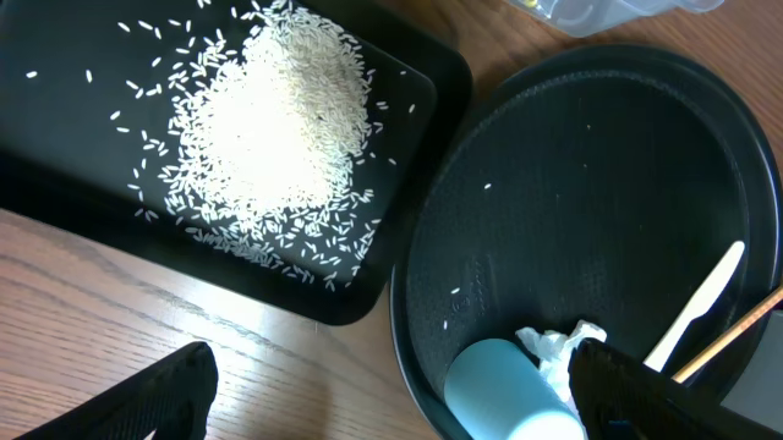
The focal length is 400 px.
Measured against the claw, the round black tray at (587, 183) lies right.
Measured against the claw, the white spoon at (697, 304) lies right.
Measured against the claw, the crumpled scrap at (557, 348) lies right.
Measured against the claw, the rice at (275, 122) lies left.
Measured against the claw, the shallow black tray at (49, 159) lies left.
Measured against the claw, the pale blue cup at (502, 391) lies right.
